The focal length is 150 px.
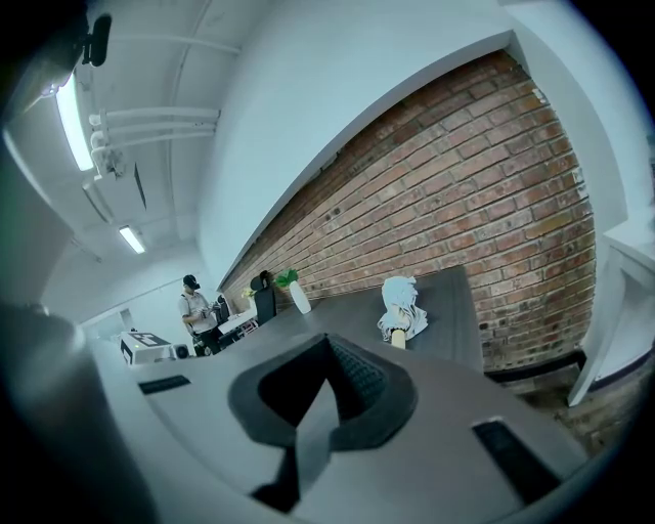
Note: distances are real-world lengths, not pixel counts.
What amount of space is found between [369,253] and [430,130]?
1.968 ft

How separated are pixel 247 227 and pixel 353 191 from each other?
3.197 ft

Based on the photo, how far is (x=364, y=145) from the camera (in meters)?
0.597

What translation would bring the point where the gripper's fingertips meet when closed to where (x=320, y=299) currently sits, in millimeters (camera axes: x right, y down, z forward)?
(-40, 231, 953)

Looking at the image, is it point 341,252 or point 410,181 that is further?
point 341,252

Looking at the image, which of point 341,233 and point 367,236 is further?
point 341,233

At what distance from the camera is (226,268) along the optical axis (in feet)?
6.791

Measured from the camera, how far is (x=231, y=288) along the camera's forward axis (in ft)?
9.308

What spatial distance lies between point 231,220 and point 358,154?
138.4cm

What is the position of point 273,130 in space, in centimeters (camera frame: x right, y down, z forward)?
(-31.0, -74.1, 71.3)

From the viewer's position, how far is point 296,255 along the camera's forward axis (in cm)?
114.1

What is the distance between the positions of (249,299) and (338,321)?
1518 mm

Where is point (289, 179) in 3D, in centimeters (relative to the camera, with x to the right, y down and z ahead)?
(-20.4, -42.2, 75.7)

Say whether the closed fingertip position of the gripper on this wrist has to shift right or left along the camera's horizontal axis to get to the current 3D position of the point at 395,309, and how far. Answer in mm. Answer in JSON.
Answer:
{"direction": "right", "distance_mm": 177}

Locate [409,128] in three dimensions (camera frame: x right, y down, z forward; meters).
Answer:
(0.327, -0.518, 0.461)

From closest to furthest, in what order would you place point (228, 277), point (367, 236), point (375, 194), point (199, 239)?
1. point (375, 194)
2. point (367, 236)
3. point (228, 277)
4. point (199, 239)

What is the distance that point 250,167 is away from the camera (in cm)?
95.7

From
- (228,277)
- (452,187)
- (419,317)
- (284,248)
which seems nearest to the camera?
(419,317)

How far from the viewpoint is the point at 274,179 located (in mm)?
830

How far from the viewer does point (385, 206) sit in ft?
2.102

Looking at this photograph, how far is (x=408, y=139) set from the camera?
482 millimetres

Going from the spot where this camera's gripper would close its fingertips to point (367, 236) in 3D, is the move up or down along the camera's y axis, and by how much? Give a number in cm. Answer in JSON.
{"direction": "up", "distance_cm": 16.1}

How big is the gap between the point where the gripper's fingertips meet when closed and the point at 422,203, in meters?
0.644

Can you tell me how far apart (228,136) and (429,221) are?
1718mm

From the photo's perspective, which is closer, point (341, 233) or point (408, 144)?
point (408, 144)

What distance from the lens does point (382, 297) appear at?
25.20 inches

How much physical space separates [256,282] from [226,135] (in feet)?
4.842
